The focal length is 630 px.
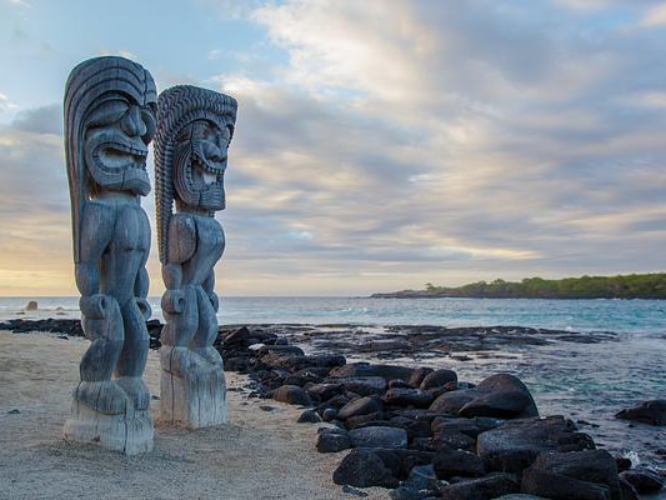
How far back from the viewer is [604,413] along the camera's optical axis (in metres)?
10.3

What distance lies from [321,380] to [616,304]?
73.7 m

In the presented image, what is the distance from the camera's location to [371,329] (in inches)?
1285

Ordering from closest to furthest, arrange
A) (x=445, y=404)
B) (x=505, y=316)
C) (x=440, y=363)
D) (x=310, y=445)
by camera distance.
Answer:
(x=310, y=445)
(x=445, y=404)
(x=440, y=363)
(x=505, y=316)

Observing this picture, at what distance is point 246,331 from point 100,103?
13.9 m

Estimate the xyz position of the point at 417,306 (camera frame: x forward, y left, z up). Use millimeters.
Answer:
(79193, -10661, -7144)

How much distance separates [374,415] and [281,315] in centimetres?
4618

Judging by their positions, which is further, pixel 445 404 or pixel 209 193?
pixel 445 404

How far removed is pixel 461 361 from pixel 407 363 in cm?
157

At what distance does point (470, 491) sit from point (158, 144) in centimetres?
476

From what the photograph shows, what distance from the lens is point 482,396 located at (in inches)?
347

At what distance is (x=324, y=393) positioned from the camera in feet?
31.7

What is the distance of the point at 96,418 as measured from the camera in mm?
5403

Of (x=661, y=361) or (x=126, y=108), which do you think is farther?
(x=661, y=361)

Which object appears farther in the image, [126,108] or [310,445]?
[310,445]

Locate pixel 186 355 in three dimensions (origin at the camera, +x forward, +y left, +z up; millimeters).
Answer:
(6713, 1567, -1131)

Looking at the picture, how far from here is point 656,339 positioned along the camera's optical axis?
2640 centimetres

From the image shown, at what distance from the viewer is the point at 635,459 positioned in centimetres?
742

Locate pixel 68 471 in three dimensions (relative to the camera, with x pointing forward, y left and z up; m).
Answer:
(4.79, 2.03, -1.70)

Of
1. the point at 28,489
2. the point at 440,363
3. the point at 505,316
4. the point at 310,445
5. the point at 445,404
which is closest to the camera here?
the point at 28,489

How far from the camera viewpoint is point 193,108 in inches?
271

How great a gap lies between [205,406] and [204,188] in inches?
93.6

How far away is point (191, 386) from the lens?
6671 millimetres
